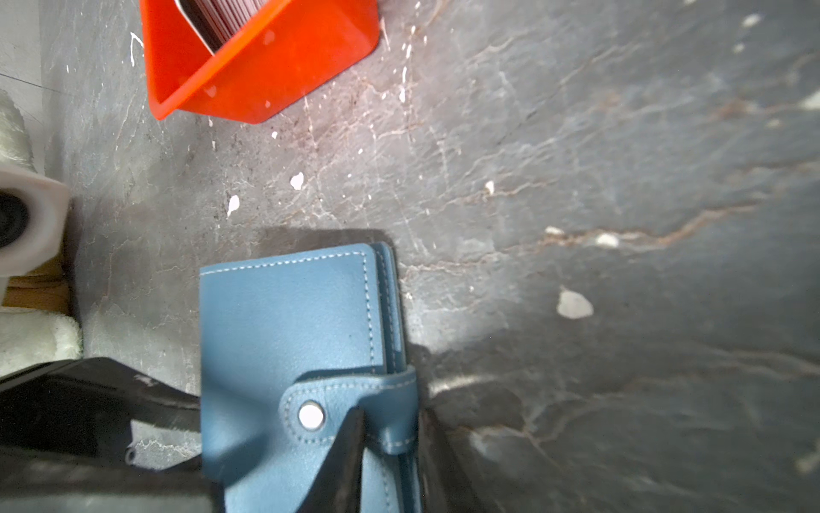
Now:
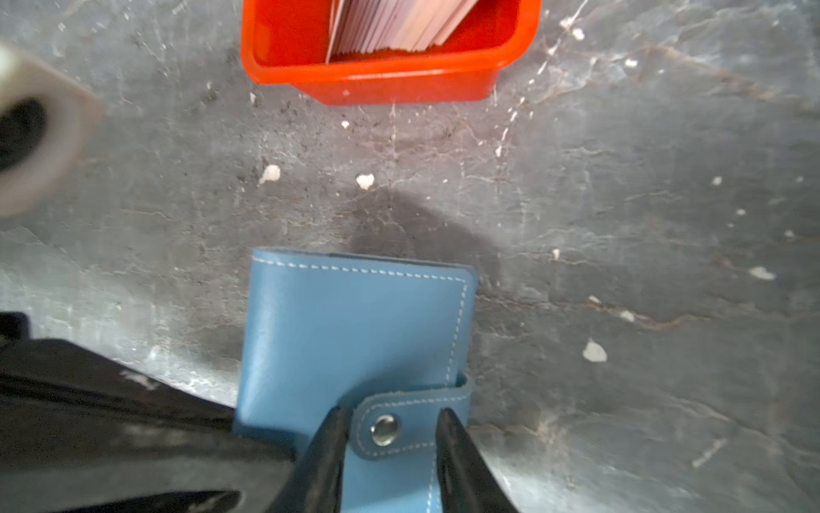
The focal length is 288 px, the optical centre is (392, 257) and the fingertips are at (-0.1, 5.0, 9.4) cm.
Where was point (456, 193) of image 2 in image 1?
[372, 159]
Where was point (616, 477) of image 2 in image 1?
[659, 496]
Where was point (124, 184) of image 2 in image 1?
[156, 250]
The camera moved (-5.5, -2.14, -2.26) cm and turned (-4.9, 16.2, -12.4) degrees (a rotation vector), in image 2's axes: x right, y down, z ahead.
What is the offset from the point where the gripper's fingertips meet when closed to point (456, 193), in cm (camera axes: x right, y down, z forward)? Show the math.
In image 1: (372, 159)
Lens distortion: small
Without the rotation = (372, 159) rotated by (4.9, -16.2, 12.4) degrees = (312, 113)
Shift in x = 312 - 456 = -144 px
Pixels from centre = 312 - 392 = -80 px
Depth = (focal length * move right - pixels from centre * move ahead) / shift = (288 * (-5.5) - (-80) * (-2.26)) / (-144) = (-1584 - 180.8) / (-144) = -1764.8 / (-144) = 12.3 cm
Right of the camera ≈ 2.7 cm
Down from the camera ≈ -2.5 cm
Offset = (right, down, depth) - fingertips = (2.7, -2.5, 12.3) - (-0.1, 5.0, 9.4) = (2.8, -7.5, 2.9) cm
Between the fingers? no
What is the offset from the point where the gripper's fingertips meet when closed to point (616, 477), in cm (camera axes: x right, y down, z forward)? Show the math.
In image 1: (659, 496)
Lens distortion: small
Without the rotation = (659, 496) rotated by (4.9, -16.2, 12.4) degrees = (487, 457)
Shift in x = 487 - 616 = -129 px
Pixels from centre = 487 - 392 = 95 px
Depth = (focal length * move right - pixels from centre * move ahead) / shift = (288 * (-5.5) - 95 * (-2.26)) / (-129) = (-1584 - (-214.7)) / (-129) = -1369.3 / (-129) = 10.6 cm
Right of the camera ≈ 8.4 cm
Down from the camera ≈ 7.7 cm
Offset = (right, down, depth) - fingertips = (8.4, 7.7, 10.6) - (-0.1, 5.0, 9.4) = (8.5, 2.7, 1.2) cm
Between the fingers? no
